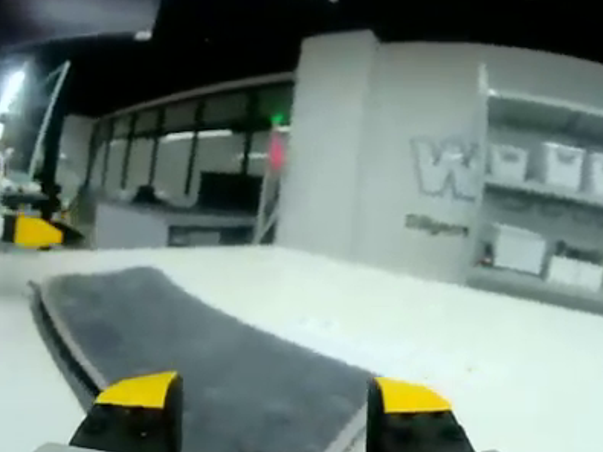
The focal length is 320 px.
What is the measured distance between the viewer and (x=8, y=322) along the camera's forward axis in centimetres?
21.9

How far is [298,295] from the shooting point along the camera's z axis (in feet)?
1.839

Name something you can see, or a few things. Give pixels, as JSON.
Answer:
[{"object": "towel", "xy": [199, 356]}]

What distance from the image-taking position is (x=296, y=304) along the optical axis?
505mm

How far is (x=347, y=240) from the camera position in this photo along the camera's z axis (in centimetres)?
261.7

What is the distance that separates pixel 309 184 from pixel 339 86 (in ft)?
3.004

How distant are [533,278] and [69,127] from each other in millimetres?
6433

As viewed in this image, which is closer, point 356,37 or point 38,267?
point 38,267

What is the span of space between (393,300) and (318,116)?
2.393m

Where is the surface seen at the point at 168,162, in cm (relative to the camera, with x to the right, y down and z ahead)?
(-203.8, -99.8, 467.4)

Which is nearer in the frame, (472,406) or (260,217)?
(472,406)

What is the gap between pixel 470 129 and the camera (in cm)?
231.8

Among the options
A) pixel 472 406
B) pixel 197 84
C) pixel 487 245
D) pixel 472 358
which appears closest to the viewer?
pixel 472 406

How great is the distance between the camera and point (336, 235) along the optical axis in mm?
2649

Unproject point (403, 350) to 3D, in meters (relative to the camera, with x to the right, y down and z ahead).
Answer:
(0.129, 0.151, 0.367)

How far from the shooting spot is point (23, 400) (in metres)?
0.135

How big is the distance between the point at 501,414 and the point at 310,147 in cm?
268.2

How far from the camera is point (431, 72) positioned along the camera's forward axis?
246.8cm
